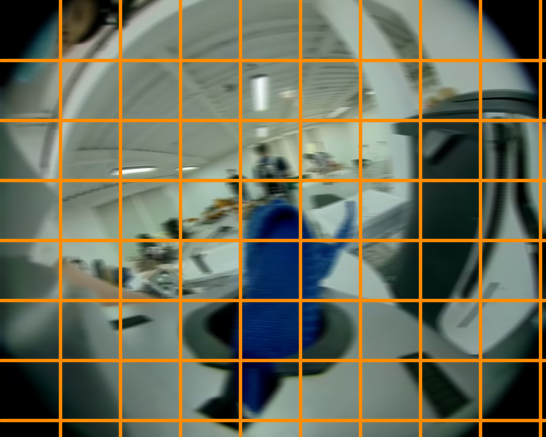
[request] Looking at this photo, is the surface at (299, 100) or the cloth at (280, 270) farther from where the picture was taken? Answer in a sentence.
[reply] I'd go with the surface at (299, 100).
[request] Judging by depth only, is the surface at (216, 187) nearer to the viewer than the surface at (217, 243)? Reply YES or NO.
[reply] NO
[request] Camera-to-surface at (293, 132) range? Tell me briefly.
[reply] About 497 cm from the camera.
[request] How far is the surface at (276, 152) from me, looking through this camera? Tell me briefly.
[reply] Maybe 521 cm.
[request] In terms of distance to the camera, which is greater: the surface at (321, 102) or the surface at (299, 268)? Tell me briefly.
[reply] the surface at (321, 102)
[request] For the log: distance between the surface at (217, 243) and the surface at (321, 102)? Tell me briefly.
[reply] 542 cm
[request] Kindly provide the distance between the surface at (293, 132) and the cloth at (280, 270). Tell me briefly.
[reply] About 618 cm, straight-line.
